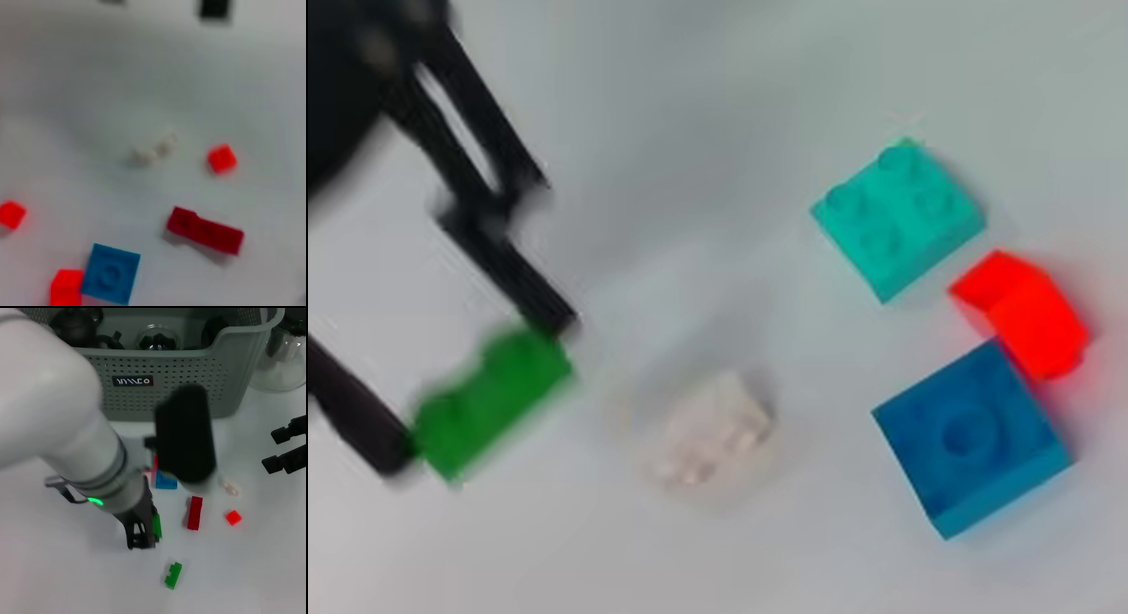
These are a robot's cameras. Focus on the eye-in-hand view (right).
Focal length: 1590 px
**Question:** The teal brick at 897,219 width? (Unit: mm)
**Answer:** 32

